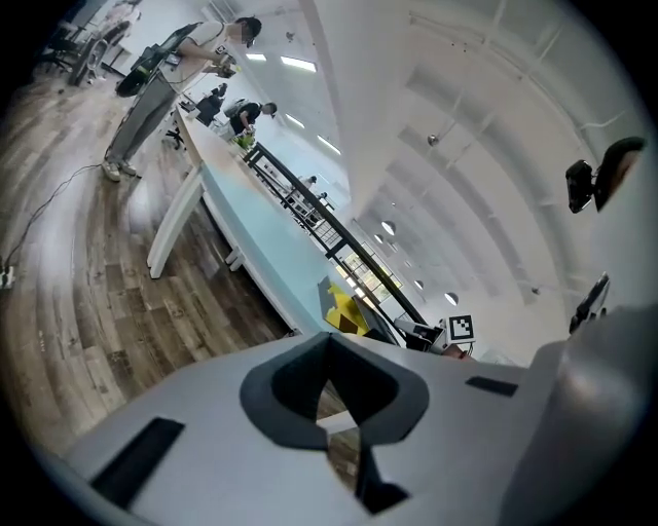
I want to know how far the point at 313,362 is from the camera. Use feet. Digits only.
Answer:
0.3
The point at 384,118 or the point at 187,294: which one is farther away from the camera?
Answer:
point at 384,118
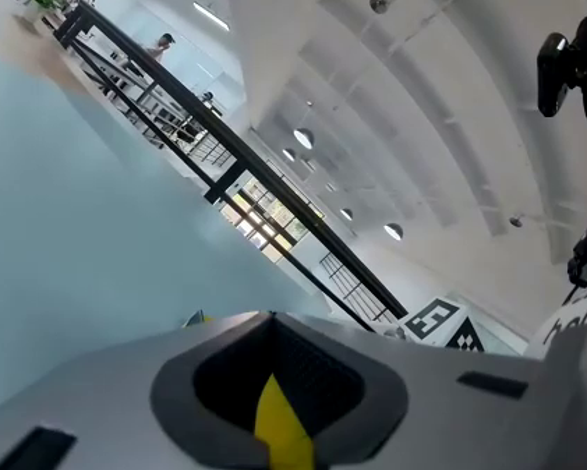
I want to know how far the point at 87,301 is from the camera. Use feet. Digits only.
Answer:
0.5
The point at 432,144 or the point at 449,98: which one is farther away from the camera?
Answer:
point at 432,144
